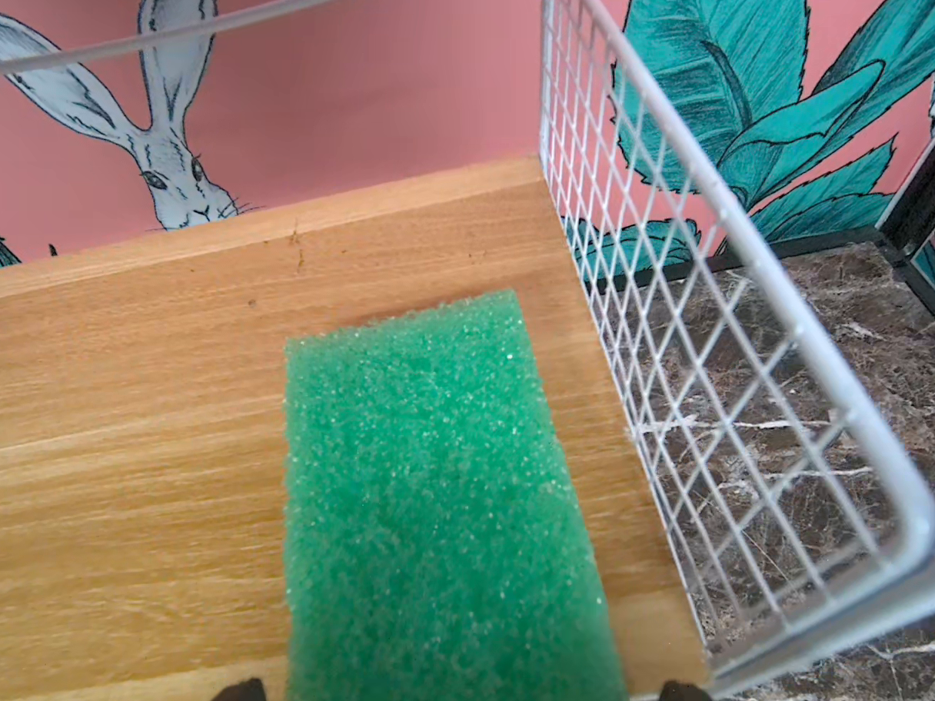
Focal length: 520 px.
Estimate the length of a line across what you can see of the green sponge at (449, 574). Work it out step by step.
Real span: about 6.5 cm
Opposite edges: (291, 607), (590, 545)
Apparent span = sqrt((590 - 291)^2 + (607 - 545)^2) = 305 px
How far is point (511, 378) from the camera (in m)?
0.133
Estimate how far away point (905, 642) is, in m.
0.332
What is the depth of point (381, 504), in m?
0.120
